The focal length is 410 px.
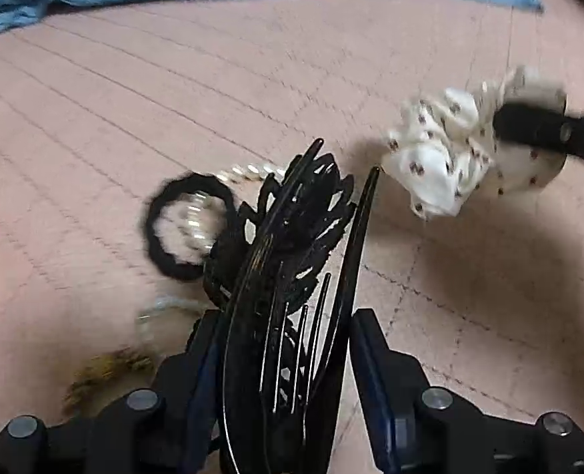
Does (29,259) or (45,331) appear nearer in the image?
(45,331)

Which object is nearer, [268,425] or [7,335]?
[268,425]

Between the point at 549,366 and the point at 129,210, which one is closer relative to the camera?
the point at 549,366

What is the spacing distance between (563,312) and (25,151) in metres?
0.359

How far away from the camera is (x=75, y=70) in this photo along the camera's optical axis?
11.49 inches

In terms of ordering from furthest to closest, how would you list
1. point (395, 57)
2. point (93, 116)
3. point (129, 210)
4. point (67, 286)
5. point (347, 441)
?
point (395, 57) > point (93, 116) > point (129, 210) > point (67, 286) > point (347, 441)

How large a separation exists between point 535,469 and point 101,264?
0.204 metres

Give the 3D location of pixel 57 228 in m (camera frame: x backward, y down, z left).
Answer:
(-0.207, -0.003, 0.134)

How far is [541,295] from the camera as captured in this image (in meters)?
0.200

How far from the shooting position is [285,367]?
11.2 cm

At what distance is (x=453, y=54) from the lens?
12.94 inches

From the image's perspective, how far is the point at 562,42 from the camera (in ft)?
1.217

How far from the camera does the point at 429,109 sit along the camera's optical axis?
17.5 cm

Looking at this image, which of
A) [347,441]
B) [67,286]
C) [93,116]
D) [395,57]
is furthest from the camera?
[395,57]

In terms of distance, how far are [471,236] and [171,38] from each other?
289 millimetres

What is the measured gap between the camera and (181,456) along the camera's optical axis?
0.069m

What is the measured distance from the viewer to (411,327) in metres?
0.189

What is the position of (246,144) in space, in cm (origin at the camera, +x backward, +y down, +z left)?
(-25.0, -5.8, 2.9)

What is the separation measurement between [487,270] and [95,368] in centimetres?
20.5

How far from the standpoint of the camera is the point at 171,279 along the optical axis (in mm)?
196

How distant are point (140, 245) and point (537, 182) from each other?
19.6 centimetres

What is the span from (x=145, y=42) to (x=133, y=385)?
0.940 ft

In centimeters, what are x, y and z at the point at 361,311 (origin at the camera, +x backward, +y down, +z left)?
(-11.4, 2.1, -2.0)
